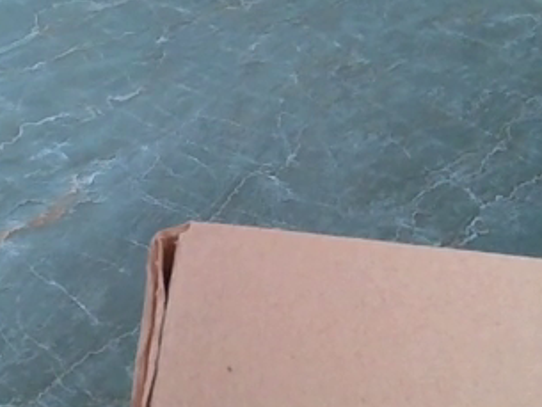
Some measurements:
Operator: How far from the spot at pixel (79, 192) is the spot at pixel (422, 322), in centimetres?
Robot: 17.5 centimetres
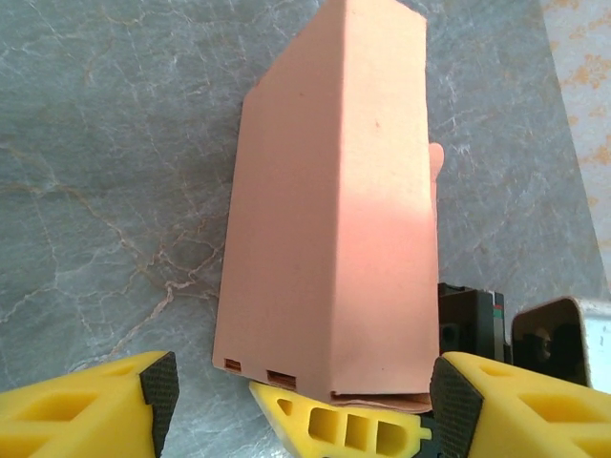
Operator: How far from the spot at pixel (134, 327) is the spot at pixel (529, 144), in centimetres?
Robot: 50.9 centimetres
